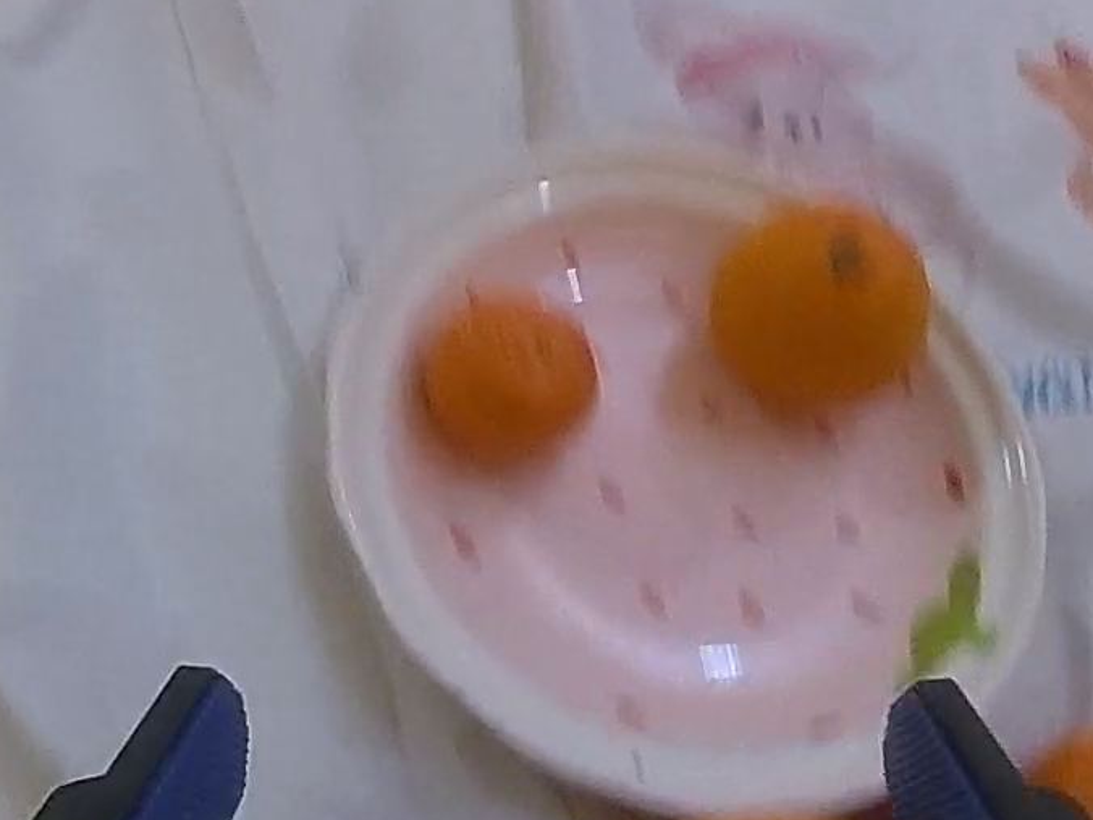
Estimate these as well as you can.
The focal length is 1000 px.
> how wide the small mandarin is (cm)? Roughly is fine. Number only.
5
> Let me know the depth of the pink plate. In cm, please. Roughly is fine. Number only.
25
